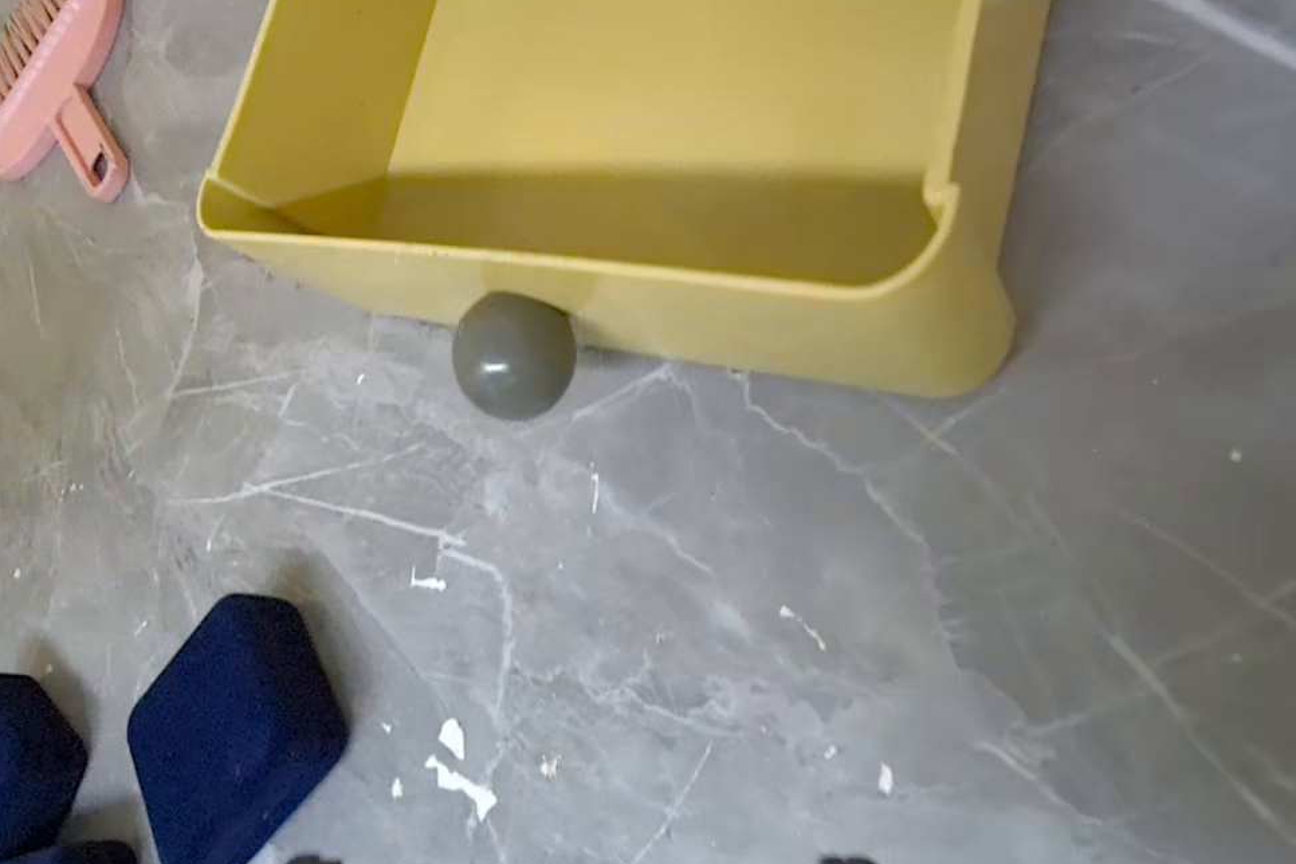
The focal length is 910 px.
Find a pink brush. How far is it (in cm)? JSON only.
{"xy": [28, 97], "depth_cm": 47.6}
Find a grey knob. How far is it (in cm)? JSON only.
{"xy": [511, 337], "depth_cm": 20.4}
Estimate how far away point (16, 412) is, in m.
0.402
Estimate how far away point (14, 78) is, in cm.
49.3
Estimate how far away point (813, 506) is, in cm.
19.9
